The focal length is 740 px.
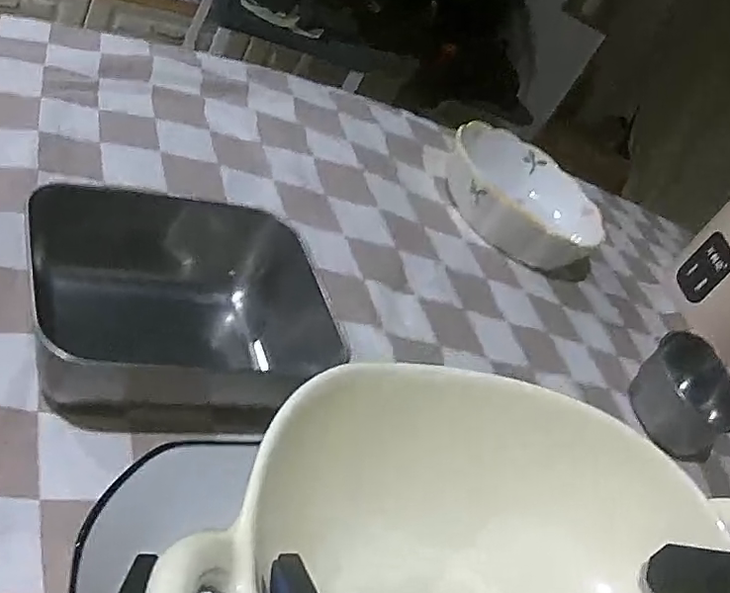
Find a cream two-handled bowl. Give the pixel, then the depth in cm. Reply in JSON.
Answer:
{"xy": [471, 499], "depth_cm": 21.5}

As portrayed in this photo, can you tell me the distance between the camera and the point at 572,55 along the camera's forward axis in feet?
8.06

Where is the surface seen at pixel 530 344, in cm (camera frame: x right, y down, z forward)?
(11.2, 3.0, 49.1)

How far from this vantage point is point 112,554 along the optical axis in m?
0.20

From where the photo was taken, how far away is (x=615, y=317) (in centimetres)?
59.5

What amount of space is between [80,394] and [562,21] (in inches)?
95.53

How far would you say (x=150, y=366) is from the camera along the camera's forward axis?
0.27 meters

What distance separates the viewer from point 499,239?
21.96 inches

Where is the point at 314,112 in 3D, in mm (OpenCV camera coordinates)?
(-36, -145, 570)

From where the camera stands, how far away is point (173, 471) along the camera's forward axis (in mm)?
236

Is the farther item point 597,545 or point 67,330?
point 67,330

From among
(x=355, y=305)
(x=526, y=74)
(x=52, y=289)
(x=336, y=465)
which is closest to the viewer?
(x=336, y=465)

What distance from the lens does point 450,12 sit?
6.490 feet

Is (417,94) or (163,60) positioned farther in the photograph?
(417,94)

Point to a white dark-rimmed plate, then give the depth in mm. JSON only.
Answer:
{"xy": [163, 509], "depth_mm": 227}

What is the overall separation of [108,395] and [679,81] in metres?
3.13

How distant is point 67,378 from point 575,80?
8.502ft

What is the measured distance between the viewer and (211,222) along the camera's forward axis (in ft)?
1.15

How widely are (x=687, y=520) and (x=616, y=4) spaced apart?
2.63 metres
